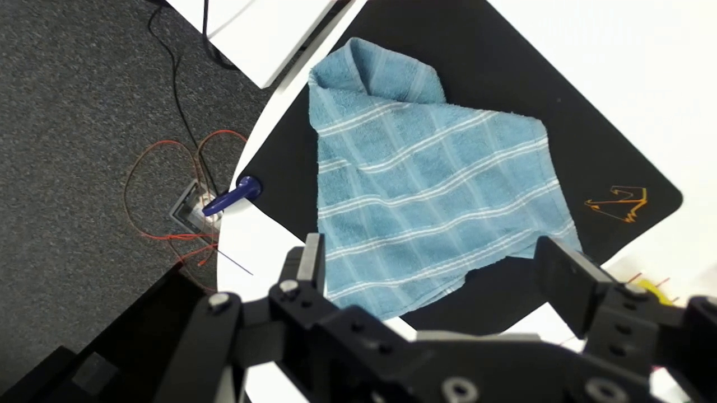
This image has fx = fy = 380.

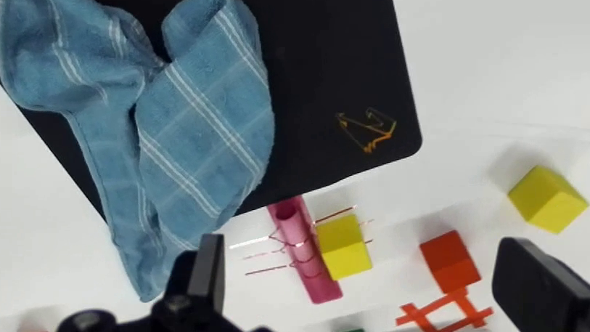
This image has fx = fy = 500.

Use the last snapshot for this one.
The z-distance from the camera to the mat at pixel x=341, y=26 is 47.0 cm.
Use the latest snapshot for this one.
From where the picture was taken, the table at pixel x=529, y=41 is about 50.0 cm away.
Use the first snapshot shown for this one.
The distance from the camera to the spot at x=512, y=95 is 43.2 cm.
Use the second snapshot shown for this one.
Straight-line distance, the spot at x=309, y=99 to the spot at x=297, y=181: 10.0 cm.
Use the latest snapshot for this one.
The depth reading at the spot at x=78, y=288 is 62.7 cm.
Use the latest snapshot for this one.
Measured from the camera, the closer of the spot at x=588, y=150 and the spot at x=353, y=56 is the spot at x=353, y=56.
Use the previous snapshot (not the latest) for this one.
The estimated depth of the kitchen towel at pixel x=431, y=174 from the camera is 45.8 cm.
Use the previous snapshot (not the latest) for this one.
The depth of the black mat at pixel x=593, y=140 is 43.7 cm.
